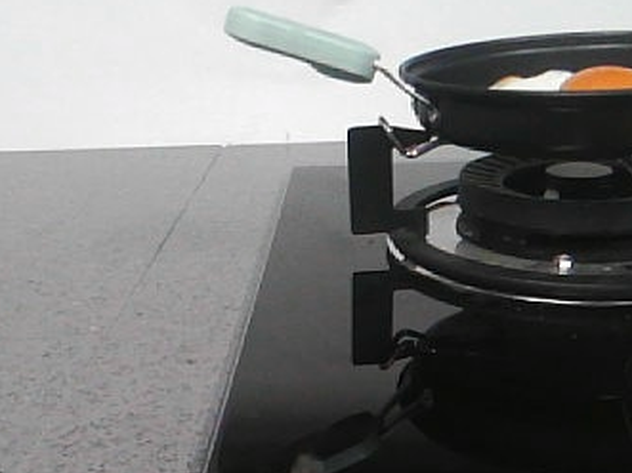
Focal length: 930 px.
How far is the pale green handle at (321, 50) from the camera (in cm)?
37.2
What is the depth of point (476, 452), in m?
0.29
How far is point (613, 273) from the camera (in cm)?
38.5
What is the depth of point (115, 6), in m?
0.68
